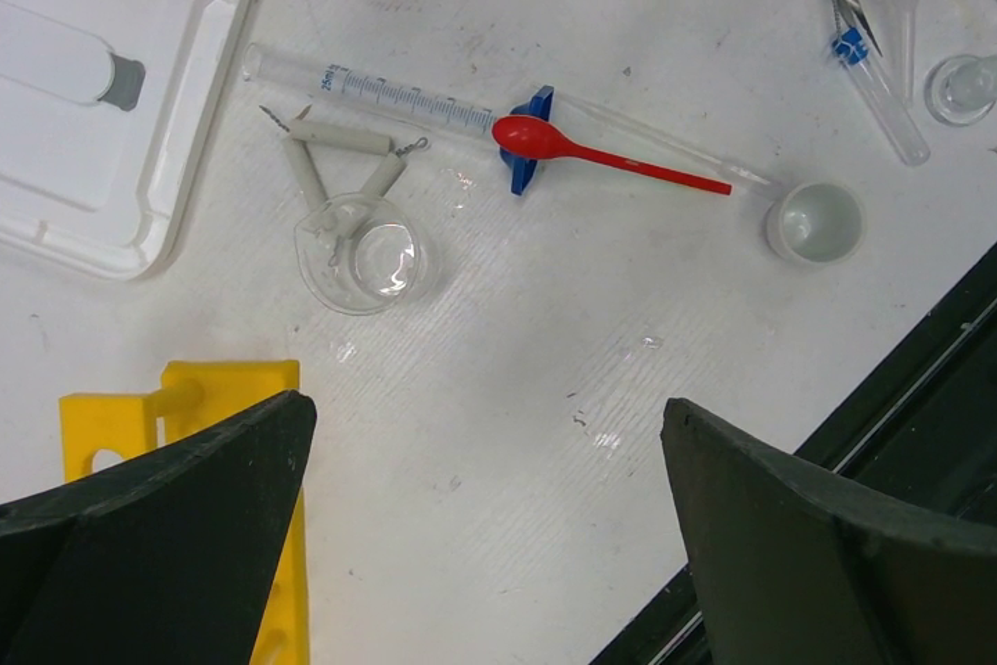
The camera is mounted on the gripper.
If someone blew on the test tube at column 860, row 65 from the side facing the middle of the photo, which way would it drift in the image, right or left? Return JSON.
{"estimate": "right"}
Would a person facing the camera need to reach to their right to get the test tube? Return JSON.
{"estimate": "no"}
